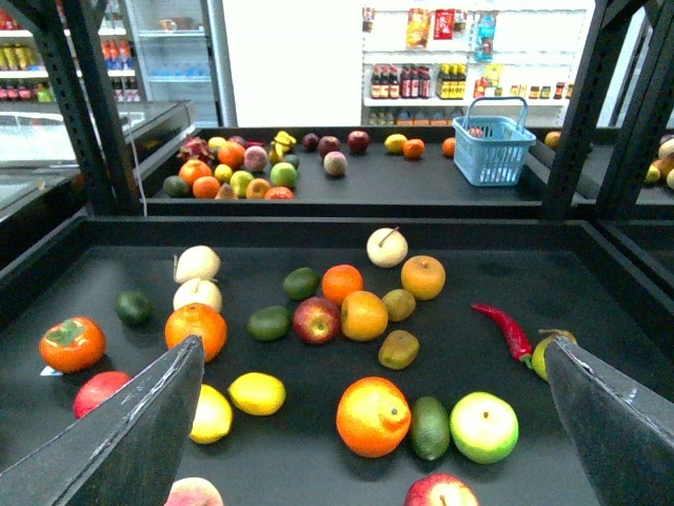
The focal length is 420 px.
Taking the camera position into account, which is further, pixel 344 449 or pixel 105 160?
pixel 105 160

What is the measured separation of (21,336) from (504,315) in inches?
34.30

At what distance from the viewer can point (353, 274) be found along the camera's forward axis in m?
0.786

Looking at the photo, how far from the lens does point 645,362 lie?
2.237 feet

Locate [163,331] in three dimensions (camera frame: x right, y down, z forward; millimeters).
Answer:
(-312, 133, 752)

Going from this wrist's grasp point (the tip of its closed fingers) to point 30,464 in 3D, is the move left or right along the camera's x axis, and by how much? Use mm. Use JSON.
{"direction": "left", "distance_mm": 54}

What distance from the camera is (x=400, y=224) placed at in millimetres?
972

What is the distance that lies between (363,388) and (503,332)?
32.4 centimetres

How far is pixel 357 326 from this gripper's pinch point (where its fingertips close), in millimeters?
600

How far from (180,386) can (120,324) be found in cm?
78.7

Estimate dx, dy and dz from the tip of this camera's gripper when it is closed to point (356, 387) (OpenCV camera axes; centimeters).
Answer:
(1.7, 14.5, 44.3)

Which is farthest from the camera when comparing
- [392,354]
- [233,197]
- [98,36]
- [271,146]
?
[271,146]

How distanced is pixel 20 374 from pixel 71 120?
0.545 metres

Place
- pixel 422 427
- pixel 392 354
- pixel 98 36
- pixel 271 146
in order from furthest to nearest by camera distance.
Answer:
pixel 271 146 → pixel 98 36 → pixel 392 354 → pixel 422 427

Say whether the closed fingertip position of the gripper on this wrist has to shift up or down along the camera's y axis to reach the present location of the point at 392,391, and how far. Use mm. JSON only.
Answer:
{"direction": "down", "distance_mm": 147}

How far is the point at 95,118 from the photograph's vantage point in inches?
36.66

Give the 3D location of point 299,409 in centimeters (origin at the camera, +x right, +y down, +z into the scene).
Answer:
(-5.4, 21.8, 60.3)

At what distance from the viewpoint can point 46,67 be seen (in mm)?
842

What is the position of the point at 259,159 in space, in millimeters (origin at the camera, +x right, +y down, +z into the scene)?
(-277, -349, 1493)

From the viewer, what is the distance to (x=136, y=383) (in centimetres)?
7.8

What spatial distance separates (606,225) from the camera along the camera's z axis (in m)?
0.974

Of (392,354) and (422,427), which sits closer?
(422,427)

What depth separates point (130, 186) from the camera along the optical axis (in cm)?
102.8

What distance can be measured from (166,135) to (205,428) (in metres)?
1.436

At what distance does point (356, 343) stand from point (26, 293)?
0.658 meters

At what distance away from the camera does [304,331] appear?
688 millimetres

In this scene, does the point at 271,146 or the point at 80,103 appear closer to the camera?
the point at 80,103
